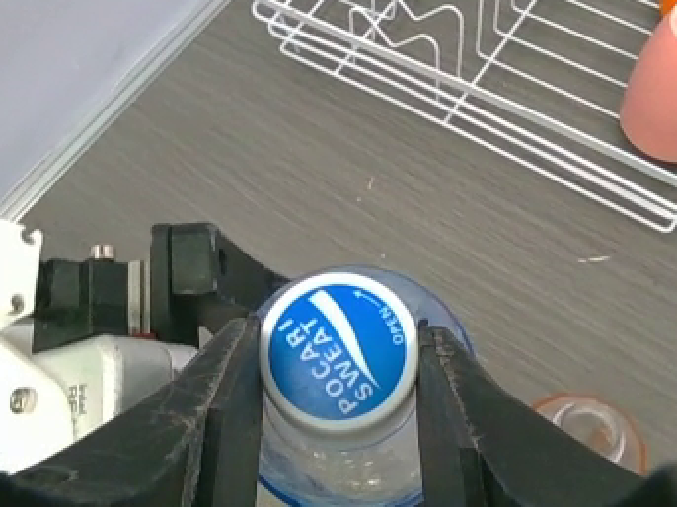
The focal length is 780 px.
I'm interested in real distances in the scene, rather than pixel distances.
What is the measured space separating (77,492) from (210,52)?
700 millimetres

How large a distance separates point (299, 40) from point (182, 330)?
0.554 metres

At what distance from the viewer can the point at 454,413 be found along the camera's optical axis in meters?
0.101

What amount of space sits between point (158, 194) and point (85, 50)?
182mm

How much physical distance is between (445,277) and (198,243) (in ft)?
1.330

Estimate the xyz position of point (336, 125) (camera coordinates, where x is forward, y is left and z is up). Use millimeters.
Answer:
(668, 1, 110)

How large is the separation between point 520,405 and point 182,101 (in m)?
0.653

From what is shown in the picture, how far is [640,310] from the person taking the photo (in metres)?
0.551

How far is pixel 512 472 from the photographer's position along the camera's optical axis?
7.8 cm

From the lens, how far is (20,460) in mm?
142

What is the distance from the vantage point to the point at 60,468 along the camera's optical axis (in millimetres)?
79

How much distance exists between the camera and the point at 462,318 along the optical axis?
573mm

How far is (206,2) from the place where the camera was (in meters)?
0.763

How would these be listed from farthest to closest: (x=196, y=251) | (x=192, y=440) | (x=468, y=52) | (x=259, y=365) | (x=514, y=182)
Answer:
(x=468, y=52)
(x=514, y=182)
(x=196, y=251)
(x=259, y=365)
(x=192, y=440)

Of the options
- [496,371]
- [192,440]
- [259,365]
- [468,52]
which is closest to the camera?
[192,440]

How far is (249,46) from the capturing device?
0.724m

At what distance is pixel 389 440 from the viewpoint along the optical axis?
0.468ft

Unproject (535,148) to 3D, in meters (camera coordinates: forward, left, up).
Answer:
(0.615, -0.158, 0.084)

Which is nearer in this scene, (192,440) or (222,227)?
(192,440)

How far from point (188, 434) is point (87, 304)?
0.067 m

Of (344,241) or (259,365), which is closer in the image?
(259,365)

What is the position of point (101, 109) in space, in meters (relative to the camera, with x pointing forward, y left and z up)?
(0.748, 0.228, 0.139)

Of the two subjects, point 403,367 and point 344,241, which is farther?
point 344,241
